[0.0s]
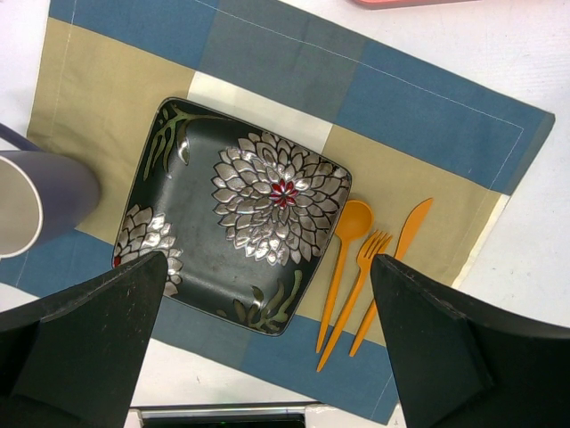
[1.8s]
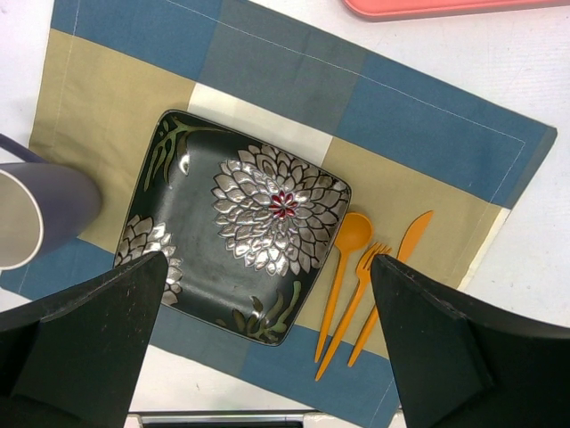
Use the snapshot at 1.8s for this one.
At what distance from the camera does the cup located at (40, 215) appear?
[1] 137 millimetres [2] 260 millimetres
[2] 260 millimetres
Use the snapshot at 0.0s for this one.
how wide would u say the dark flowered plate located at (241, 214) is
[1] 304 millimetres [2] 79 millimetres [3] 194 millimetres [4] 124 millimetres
[3] 194 millimetres
